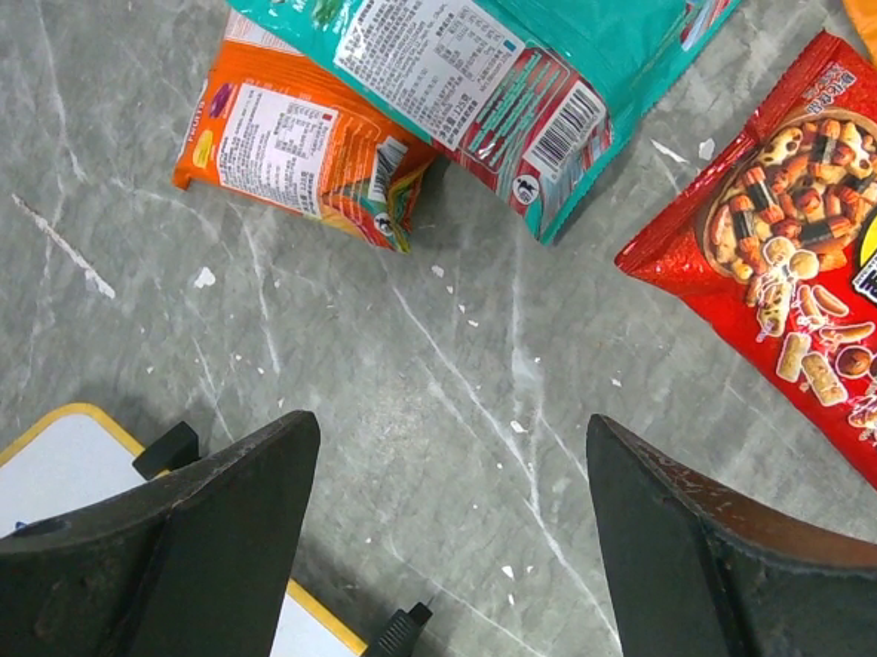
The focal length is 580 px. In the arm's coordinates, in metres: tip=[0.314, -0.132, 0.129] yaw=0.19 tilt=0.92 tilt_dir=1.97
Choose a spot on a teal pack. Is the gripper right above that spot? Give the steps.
Teal pack: pixel (529, 89)
Where the gripper would land: (553, 407)
Offset right in the image ~ -0.002 m
Offset up in the image ~ 0.125 m
Image right, in the arm's axes = (cos(yaw), sin(yaw)) = (cos(0.19), sin(0.19)) = (0.982, 0.189)
Image up, in the arm's axes = (-sin(yaw), cos(yaw)) = (-0.189, 0.982)
Move = offset right * image right + offset up * image up = -0.002 * (0.982, 0.189) + 0.125 * (-0.189, 0.982) = (-0.026, 0.122) m
New position = tip + move = (0.314, -0.132) + (-0.026, 0.122) = (0.288, -0.010) m
Distance to move = sqrt((-0.026)**2 + 0.122**2) = 0.125 m
Lined up (within 0.02 m)? 0.125 >= 0.02, so no
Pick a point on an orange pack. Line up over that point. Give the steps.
Orange pack: pixel (282, 134)
Where the gripper would land: (553, 407)
Offset right in the image ~ -0.110 m
Offset up in the image ~ 0.120 m
Image right, in the arm's axes = (cos(yaw), sin(yaw)) = (cos(0.19), sin(0.19)) = (0.982, 0.189)
Image up, in the arm's axes = (-sin(yaw), cos(yaw)) = (-0.189, 0.982)
Move = offset right * image right + offset up * image up = -0.110 * (0.982, 0.189) + 0.120 * (-0.189, 0.982) = (-0.131, 0.097) m
New position = tip + move = (0.314, -0.132) + (-0.131, 0.097) = (0.183, -0.035) m
Distance to move = sqrt((-0.131)**2 + 0.097**2) = 0.163 m
Lined up before the move (within 0.02 m)? 0.163 >= 0.02, so no
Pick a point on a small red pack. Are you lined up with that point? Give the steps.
Small red pack: pixel (806, 243)
Where the gripper would land: (553, 407)
Offset right in the image ~ 0.096 m
Offset up in the image ~ 0.060 m
Image right, in the arm's axes = (cos(yaw), sin(yaw)) = (cos(0.19), sin(0.19)) = (0.982, 0.189)
Image up, in the arm's axes = (-sin(yaw), cos(yaw)) = (-0.189, 0.982)
Move = offset right * image right + offset up * image up = 0.096 * (0.982, 0.189) + 0.060 * (-0.189, 0.982) = (0.083, 0.077) m
New position = tip + move = (0.314, -0.132) + (0.083, 0.077) = (0.397, -0.055) m
Distance to move = sqrt(0.083**2 + 0.077**2) = 0.113 m
Lined up (within 0.02 m)? 0.113 >= 0.02, so no
